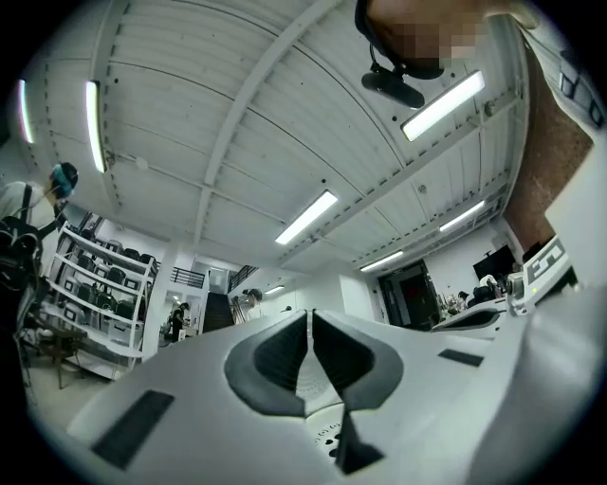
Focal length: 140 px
**Question:** Find the distance between the spot at (413, 244) and the camera.
**Answer:** Its depth is about 3.52m.

**Question:** Find the distance between the spot at (403, 286) and the camera.
**Answer:** Its depth is about 4.43m.

**Question:** Find the distance between the spot at (207, 135) and the camera.
**Answer:** Its depth is about 1.16m.

**Question:** Find the distance between the spot at (341, 309) and the camera.
**Answer:** Its depth is about 3.13m.

**Question:** Find the distance between the spot at (209, 206) and the camera.
**Answer:** Its depth is about 1.98m.

**Question:** Find the distance between the spot at (420, 207) and the camera.
**Answer:** Its depth is about 2.37m.

**Question:** The spot at (281, 235) — depth?
**Answer:** The depth is 2.08m.

**Question:** Distance of the spot at (413, 244) relative to the spot at (207, 135)?
**Answer:** Around 4.91m, point to point.

